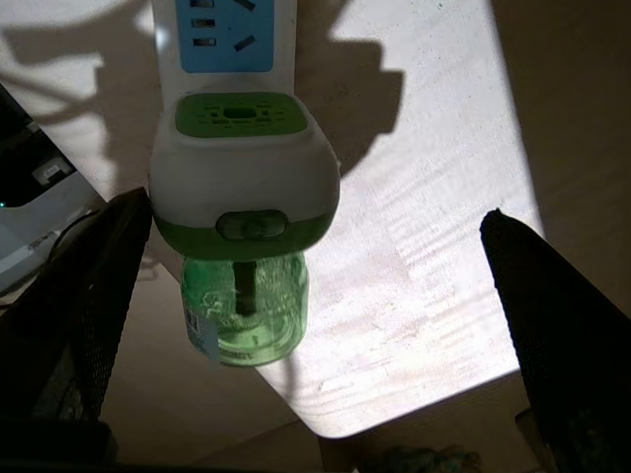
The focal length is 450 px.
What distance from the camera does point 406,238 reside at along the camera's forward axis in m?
0.268

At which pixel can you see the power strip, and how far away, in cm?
(224, 31), 16.3 cm

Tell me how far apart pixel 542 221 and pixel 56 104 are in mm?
271

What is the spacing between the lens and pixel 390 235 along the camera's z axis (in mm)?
265

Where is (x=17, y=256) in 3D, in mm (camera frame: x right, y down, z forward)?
(-559, 39, 802)

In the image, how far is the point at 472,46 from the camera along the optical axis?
214 mm

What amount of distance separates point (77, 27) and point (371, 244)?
183 millimetres

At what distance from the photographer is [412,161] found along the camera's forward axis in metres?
0.241

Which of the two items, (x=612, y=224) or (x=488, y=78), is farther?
(x=612, y=224)

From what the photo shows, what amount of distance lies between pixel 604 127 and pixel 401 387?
0.705 feet

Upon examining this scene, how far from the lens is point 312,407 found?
34.8 cm

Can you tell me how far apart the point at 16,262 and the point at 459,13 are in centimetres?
88.4

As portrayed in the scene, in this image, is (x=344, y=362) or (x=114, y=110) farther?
(x=344, y=362)

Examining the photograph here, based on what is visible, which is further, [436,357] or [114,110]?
[436,357]

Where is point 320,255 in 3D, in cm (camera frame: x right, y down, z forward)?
(0.2, 1.1, 26.5)

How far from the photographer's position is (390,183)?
24.6 centimetres

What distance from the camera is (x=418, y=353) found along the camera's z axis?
32.6 cm

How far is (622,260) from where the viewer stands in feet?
1.001
